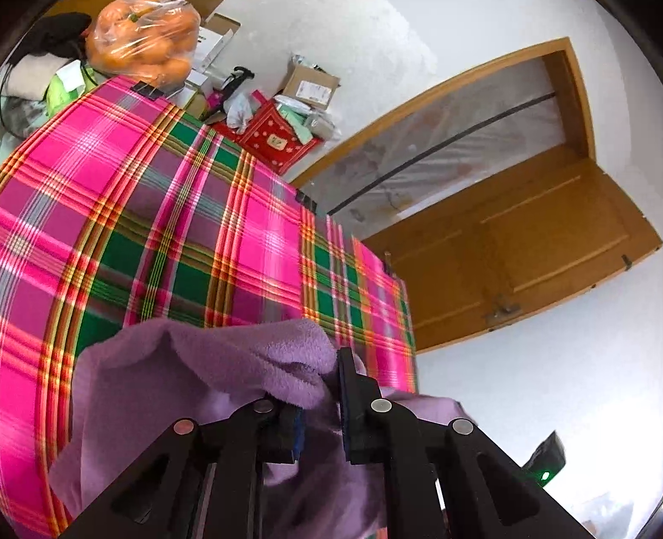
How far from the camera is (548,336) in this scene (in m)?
0.971

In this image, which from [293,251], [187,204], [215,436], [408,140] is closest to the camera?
[215,436]

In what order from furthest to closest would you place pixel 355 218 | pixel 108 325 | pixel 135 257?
pixel 355 218 > pixel 135 257 > pixel 108 325

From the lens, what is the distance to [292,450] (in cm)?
6.2

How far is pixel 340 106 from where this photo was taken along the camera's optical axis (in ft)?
3.487

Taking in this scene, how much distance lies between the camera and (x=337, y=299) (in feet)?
1.329

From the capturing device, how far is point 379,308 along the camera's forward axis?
20.03 inches

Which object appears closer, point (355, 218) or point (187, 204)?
point (187, 204)

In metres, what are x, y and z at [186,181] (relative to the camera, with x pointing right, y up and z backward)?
(-0.169, 0.107, -0.262)

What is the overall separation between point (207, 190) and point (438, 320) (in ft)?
4.063

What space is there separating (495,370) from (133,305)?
1467mm

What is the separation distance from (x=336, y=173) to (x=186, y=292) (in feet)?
5.174

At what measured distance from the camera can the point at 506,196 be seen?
1.347m

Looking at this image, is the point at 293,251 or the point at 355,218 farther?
the point at 355,218

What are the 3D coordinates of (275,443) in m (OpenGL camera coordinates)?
(-0.016, -0.051, -0.064)

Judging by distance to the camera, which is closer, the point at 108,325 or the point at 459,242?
the point at 108,325

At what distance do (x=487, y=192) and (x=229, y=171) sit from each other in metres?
1.705

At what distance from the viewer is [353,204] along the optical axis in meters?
1.876

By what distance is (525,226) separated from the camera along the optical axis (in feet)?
3.783

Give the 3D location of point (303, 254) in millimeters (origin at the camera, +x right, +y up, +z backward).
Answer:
(-41, 22, -383)

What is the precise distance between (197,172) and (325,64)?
3.300 ft

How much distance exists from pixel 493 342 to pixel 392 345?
104.9 centimetres

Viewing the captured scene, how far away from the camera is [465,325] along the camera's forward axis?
112.1 centimetres
